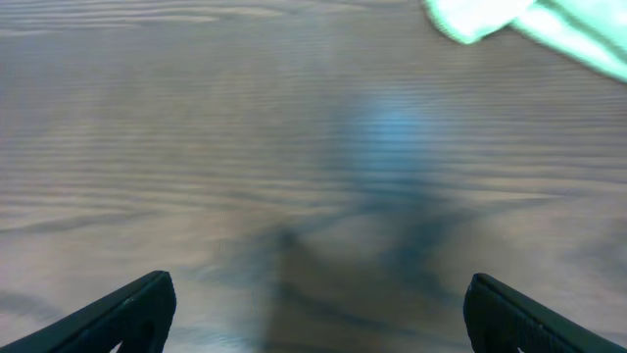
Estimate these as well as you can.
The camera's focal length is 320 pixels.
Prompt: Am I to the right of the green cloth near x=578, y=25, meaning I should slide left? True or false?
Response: false

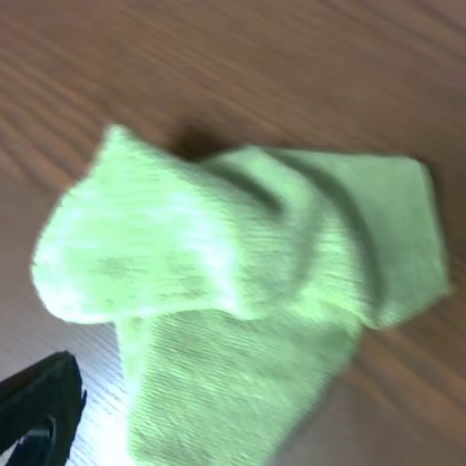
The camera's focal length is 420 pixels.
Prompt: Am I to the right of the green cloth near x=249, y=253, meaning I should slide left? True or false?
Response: true

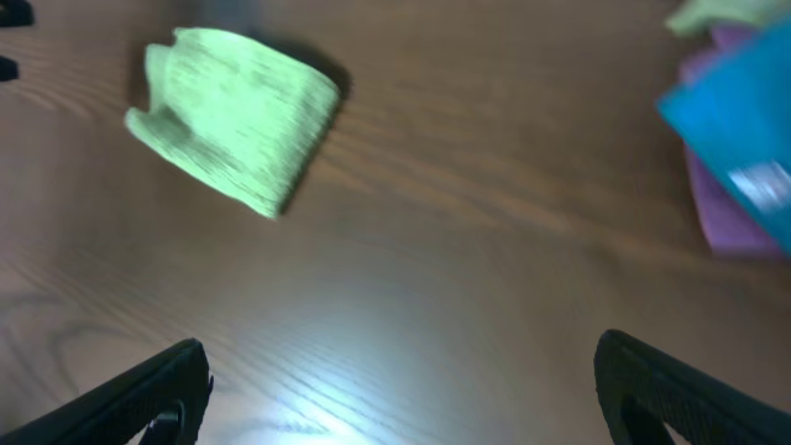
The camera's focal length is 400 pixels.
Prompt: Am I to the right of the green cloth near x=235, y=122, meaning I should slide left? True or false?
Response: true

